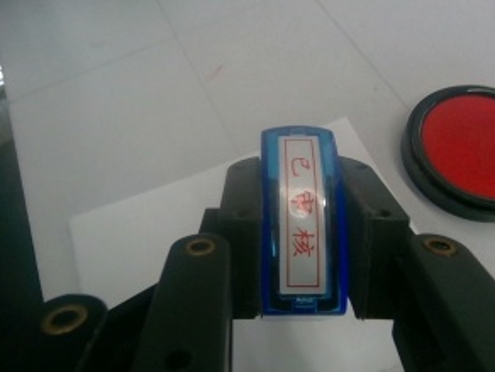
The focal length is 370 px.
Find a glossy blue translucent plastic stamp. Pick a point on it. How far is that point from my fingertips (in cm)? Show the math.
Where the fingertips would meet: pixel (292, 189), depth ≈ 11.2 cm
Glossy blue translucent plastic stamp: pixel (302, 194), depth ≈ 8.6 cm
Ahead = object depth − fingertip depth = 8.6 − 11.2 = -2.6 cm
Right of the fingertips ≈ 0.0 cm
Down from the fingertips ≈ 0.0 cm
Total distance = √(ahead² + right² + down²) = √((-2.6)² + 0.0² + 0.0²) = 2.6 cm
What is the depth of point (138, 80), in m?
0.217
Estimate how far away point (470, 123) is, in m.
0.177
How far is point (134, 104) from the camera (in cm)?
20.9
